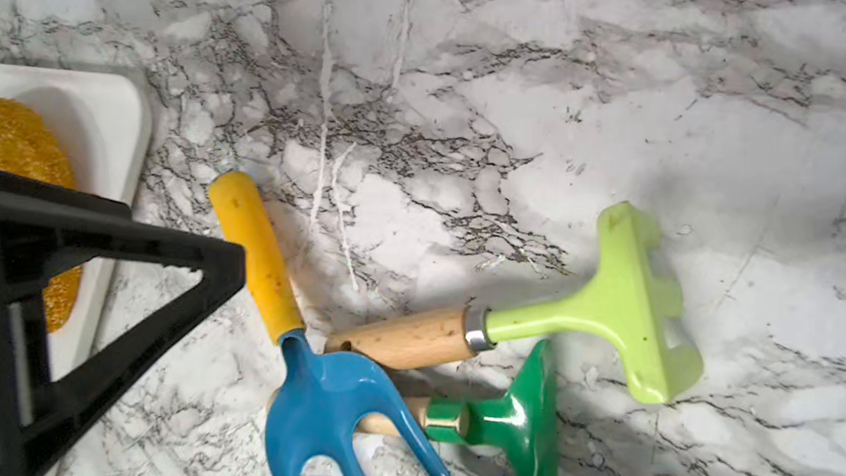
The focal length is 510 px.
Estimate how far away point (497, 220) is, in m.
0.267
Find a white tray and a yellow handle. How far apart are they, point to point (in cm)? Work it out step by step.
White tray: at (93, 105), depth ≈ 36.9 cm
Yellow handle: at (236, 201), depth ≈ 28.5 cm
Offset in the image plane ≈ 15.8 cm
Depth offset = 36.9 − 28.5 = 8.4 cm
Total distance = √(offset in the image plane² + depth offset²) = √(15.8² + 8.4²) = 17.9 cm
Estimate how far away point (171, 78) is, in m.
0.359
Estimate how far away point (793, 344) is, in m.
0.216
